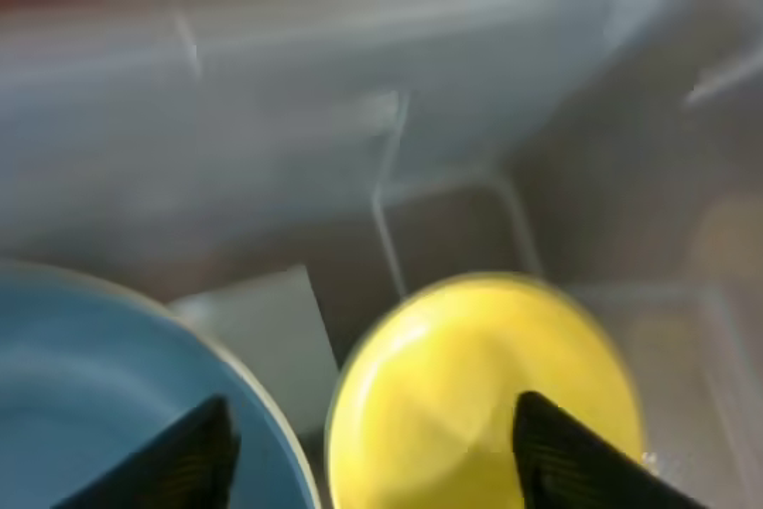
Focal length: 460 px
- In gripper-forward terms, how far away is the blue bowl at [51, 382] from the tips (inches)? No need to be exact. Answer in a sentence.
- The approach depth from the fingertips to the blue bowl at [51, 382] is about 2 in.
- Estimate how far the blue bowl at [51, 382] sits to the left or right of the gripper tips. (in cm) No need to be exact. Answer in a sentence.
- Lining my fingers up with the blue bowl at [51, 382] takes a sideways move of 12 cm to the left.
